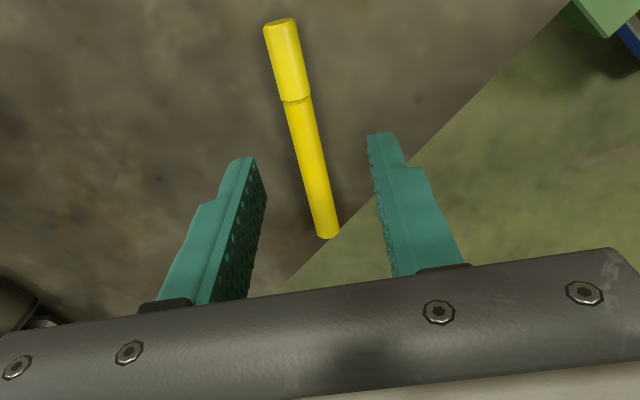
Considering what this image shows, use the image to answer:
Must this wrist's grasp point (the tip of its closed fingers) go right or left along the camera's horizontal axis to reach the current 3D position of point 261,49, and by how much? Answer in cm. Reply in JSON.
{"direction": "left", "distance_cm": 2.8}

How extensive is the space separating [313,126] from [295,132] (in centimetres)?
1.0

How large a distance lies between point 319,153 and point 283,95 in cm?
3.9

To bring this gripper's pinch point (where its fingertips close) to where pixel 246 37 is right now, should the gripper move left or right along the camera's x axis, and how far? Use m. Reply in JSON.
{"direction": "left", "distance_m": 0.035}

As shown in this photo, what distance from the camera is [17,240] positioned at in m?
0.272

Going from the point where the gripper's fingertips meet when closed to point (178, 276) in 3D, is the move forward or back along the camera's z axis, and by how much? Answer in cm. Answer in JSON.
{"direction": "back", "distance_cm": 5.5}

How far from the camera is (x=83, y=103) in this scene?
0.217 metres

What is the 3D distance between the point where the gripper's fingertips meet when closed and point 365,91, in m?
0.082

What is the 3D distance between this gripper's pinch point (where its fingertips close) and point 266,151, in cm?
8.9

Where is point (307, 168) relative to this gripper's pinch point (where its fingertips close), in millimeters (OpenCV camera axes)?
(-5, -5, 72)

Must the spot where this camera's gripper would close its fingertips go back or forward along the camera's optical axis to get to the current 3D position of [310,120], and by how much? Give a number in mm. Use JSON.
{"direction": "forward", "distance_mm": 57}

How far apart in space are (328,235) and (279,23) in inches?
5.10

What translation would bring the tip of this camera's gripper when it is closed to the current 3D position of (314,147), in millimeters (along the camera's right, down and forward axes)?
(-1, -17, 65)

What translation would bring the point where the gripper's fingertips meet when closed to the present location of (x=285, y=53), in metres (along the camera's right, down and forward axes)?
(-0.015, -0.058, 0.035)

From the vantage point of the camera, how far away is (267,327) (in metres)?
0.062

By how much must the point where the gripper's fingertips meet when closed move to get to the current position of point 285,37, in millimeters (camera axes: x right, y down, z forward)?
(-14, -64, 31)

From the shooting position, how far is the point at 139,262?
28.4 cm

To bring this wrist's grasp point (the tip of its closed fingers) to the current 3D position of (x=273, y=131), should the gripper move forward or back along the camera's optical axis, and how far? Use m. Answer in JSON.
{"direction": "forward", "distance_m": 0.075}

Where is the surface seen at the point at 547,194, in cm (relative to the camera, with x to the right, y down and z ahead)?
(78.4, -1.9, 133.2)

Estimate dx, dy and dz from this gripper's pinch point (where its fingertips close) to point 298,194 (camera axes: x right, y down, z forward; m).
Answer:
(-0.012, 0.009, 0.099)
